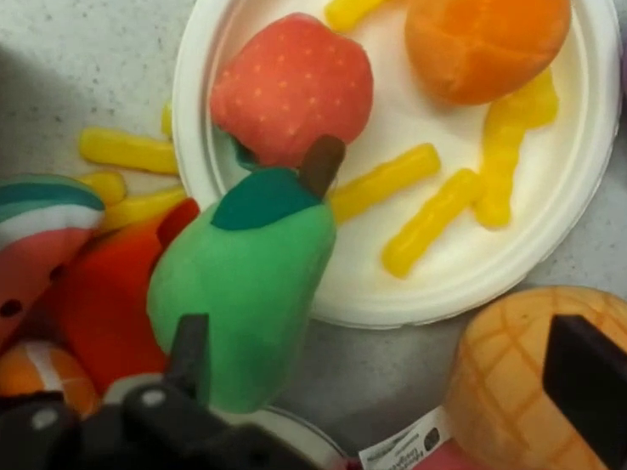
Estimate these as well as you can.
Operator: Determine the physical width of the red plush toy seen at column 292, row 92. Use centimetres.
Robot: 4.8cm
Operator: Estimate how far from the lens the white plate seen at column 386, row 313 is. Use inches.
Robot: 10.3in
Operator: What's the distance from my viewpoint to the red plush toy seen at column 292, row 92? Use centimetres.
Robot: 19.8cm
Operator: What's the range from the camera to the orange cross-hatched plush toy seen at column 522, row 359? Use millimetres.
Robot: 230mm
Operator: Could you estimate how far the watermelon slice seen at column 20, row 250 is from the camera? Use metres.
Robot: 0.200m
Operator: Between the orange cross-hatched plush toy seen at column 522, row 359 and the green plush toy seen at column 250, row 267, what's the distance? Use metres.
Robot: 0.115m
